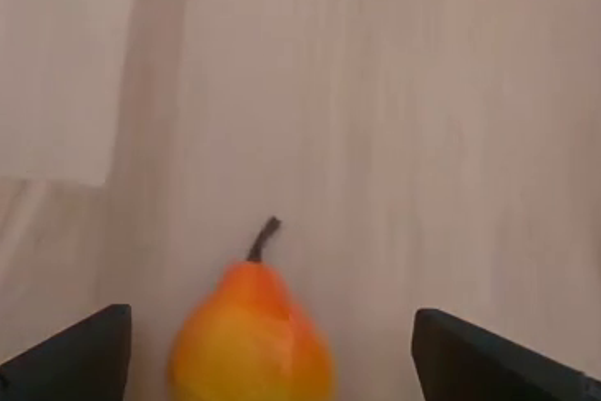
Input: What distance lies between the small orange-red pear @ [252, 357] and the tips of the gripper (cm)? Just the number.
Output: 2
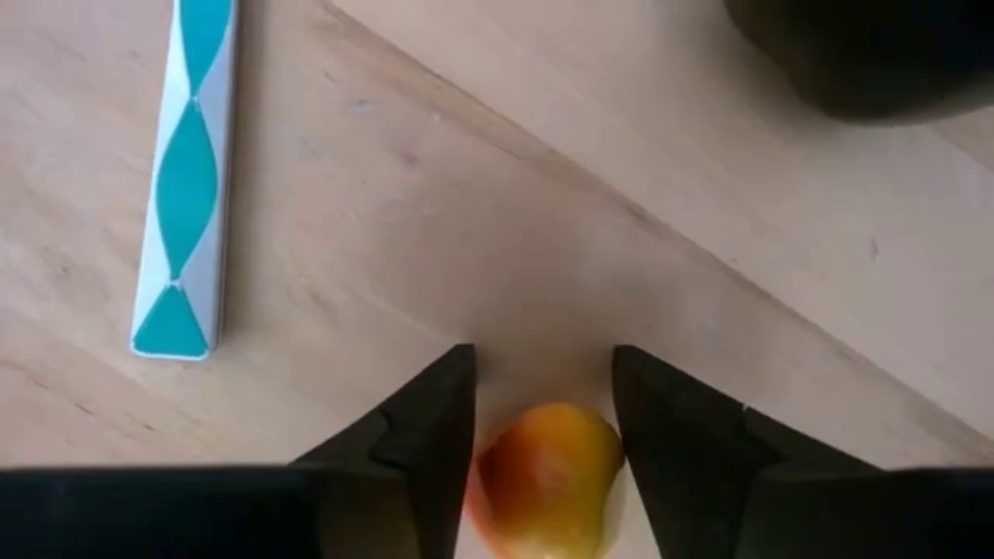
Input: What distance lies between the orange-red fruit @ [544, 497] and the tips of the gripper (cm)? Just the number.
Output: 3
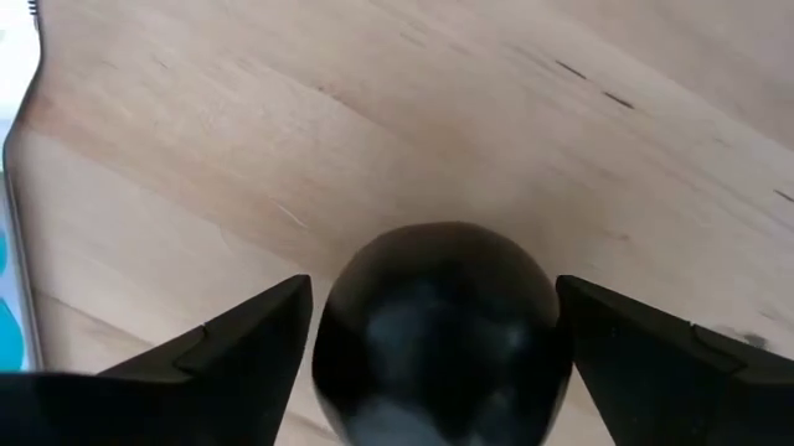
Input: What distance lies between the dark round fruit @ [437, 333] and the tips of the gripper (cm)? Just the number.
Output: 3
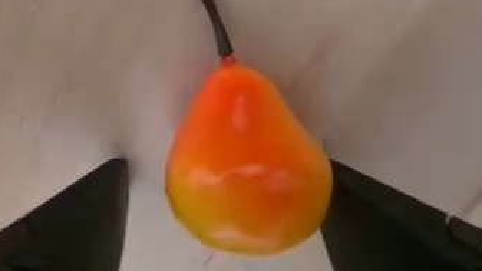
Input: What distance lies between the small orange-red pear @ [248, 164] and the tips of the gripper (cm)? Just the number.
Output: 3
